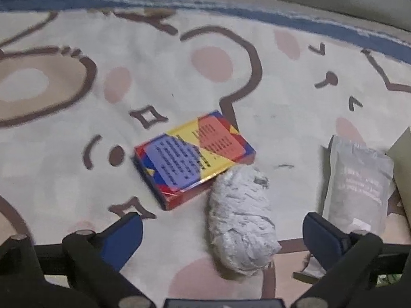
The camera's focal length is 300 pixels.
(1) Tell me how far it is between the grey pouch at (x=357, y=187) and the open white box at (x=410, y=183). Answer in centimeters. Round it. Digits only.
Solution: 8
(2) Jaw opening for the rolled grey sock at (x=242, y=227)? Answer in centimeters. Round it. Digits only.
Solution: 5
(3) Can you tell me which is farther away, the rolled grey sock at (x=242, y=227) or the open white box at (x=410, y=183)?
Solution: open white box
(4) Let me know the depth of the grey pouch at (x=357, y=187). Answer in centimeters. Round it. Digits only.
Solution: 25
